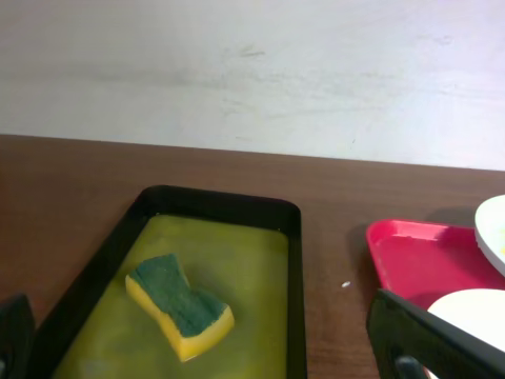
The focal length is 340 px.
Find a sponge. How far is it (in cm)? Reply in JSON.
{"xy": [194, 317], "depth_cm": 27.0}
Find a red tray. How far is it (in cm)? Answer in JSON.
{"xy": [431, 263], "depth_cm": 36.3}
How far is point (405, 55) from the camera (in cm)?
50.4
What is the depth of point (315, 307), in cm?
31.3
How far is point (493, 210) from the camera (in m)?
0.39
